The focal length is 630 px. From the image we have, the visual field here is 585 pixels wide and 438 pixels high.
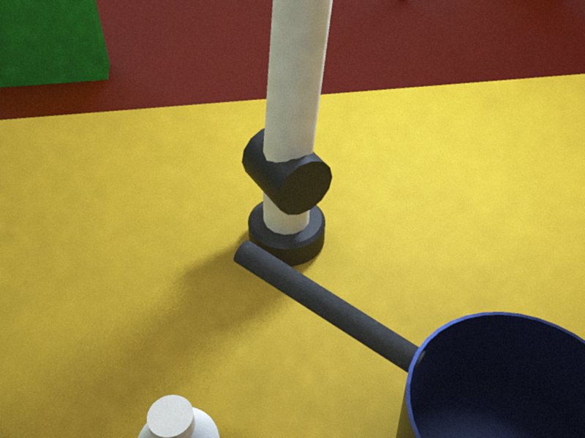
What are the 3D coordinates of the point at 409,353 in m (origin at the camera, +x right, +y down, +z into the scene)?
(0.090, 0.104, 0.486)

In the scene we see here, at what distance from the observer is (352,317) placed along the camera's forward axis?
49.9 centimetres

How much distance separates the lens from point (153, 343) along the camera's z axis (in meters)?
0.605

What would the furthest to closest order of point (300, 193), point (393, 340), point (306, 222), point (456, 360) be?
point (306, 222) > point (300, 193) > point (456, 360) > point (393, 340)

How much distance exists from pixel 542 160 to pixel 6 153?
0.692m

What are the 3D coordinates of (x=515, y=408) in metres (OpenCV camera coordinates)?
(0.195, 0.167, 0.552)

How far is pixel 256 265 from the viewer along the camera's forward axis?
0.521 m

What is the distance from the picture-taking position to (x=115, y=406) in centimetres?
55.7

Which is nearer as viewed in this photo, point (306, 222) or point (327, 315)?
point (327, 315)

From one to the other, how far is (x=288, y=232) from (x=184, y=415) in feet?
0.929

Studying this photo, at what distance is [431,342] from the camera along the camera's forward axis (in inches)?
19.69

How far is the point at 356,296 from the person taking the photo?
0.647 m

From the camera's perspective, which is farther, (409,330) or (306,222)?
(306,222)

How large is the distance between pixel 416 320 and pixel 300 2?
32.3cm

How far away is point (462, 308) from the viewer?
0.637m

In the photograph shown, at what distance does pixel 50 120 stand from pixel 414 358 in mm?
626

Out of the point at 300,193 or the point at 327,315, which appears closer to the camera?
the point at 327,315

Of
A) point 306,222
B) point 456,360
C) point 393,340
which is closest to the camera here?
point 393,340

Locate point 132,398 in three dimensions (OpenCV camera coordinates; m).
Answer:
(-0.143, 0.161, 0.563)

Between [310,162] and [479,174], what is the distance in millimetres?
292

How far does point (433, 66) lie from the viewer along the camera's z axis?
2.636 meters

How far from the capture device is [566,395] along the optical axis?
1.749ft

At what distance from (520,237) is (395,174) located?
0.168 meters
